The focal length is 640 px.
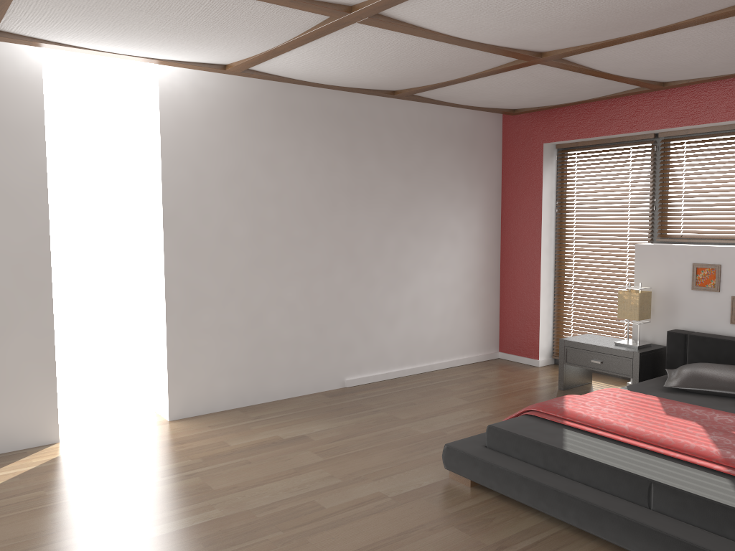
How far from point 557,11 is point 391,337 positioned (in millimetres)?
3322

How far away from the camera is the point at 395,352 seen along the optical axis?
5648mm

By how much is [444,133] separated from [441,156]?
212mm

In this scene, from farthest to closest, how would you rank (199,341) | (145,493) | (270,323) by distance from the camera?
(270,323)
(199,341)
(145,493)

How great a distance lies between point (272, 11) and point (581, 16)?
1.42 m

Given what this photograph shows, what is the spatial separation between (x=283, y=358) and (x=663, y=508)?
9.90ft

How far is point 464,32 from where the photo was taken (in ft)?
10.7

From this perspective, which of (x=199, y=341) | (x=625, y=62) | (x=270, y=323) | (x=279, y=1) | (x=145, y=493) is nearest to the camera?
(x=279, y=1)

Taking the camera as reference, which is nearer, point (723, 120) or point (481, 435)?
point (481, 435)

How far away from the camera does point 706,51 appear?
3.54 meters

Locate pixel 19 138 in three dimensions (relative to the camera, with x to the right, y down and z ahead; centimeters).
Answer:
(-207, -81, 378)

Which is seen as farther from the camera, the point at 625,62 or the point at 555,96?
the point at 555,96

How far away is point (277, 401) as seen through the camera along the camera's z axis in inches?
194

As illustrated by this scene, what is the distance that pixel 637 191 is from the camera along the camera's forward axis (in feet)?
17.8

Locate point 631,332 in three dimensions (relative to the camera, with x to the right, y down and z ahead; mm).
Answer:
(2280, 492, 5486)

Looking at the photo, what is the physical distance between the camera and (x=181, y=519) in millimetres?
2985

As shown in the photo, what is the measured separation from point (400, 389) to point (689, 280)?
2376 millimetres

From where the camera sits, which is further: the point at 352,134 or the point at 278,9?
the point at 352,134

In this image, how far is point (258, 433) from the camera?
13.7 feet

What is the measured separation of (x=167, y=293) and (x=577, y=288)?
364 cm

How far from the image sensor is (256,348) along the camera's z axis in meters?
4.82

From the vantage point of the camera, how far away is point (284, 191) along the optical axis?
4.87m

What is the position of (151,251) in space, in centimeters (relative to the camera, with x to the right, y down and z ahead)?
(-155, -17, 455)
